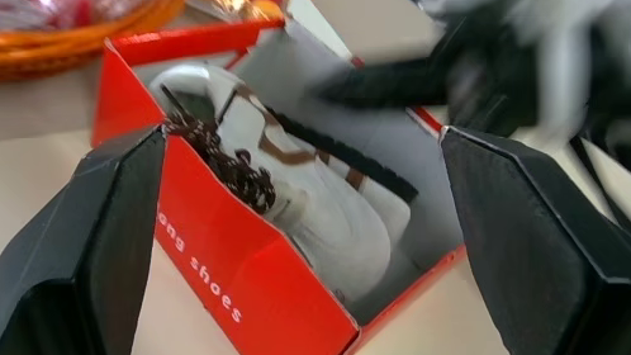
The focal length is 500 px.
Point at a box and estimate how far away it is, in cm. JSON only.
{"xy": [284, 321], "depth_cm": 20.8}
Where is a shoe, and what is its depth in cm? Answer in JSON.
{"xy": [316, 207], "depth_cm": 22.9}
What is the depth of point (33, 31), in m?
0.280
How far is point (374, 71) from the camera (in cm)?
24.6
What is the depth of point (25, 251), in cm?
6.5
